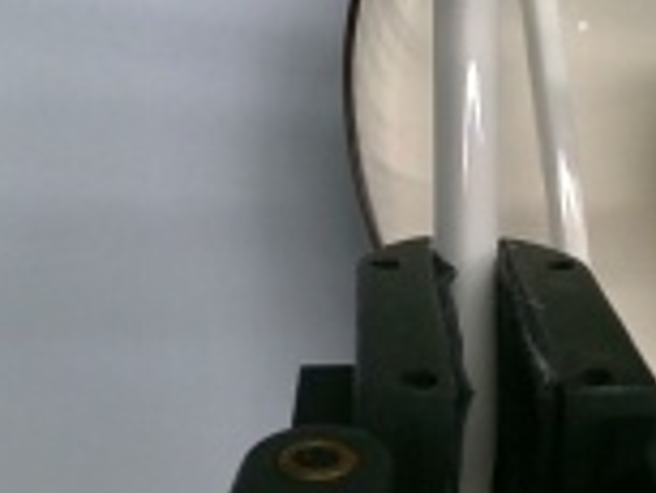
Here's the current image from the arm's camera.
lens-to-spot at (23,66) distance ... 180 millimetres
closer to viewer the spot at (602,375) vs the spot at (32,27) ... the spot at (602,375)
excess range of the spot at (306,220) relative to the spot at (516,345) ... 95 millimetres
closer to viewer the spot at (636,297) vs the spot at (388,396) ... the spot at (388,396)
